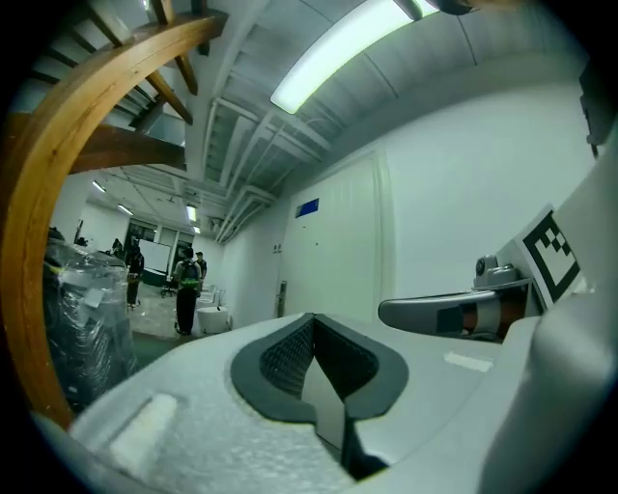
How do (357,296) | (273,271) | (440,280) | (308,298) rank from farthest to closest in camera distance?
(273,271) > (308,298) > (357,296) > (440,280)

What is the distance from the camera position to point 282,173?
72.19 inches

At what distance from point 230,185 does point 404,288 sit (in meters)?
2.097

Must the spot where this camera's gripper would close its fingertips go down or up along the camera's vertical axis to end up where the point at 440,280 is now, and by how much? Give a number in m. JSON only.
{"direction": "down", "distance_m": 0.087}

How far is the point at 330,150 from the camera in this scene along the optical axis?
113.7cm

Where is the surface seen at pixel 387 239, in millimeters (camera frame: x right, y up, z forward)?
(360, 19, 654)

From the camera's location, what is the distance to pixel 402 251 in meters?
0.592

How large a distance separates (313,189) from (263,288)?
49.12 inches

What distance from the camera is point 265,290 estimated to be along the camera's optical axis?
1.599m

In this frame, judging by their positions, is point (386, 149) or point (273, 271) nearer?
point (386, 149)

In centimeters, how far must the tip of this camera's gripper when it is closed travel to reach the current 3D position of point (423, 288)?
58.9

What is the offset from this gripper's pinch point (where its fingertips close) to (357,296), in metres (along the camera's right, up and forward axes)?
(0.222, -0.218, 0.592)

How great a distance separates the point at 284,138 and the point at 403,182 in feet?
3.305

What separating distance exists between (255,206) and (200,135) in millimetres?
1427

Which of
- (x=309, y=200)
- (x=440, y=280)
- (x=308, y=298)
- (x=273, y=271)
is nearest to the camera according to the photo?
(x=440, y=280)

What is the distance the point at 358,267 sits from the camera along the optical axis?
74.1 centimetres

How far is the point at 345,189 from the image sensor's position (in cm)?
93.5

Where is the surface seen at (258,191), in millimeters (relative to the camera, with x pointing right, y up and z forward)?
(-711, 687, 1780)

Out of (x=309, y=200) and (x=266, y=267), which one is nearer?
(x=309, y=200)

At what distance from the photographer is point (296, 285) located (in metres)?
1.069

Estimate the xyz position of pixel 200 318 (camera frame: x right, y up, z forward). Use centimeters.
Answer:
(-226.9, -152.3, 232.1)

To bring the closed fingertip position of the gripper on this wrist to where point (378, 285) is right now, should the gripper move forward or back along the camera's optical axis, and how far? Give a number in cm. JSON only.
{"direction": "forward", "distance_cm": 52.9}

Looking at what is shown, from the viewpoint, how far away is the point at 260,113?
89.8cm

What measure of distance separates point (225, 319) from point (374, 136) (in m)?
3.787

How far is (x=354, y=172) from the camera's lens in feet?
2.976

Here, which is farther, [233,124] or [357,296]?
[233,124]

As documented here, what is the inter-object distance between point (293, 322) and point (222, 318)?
349.8 cm
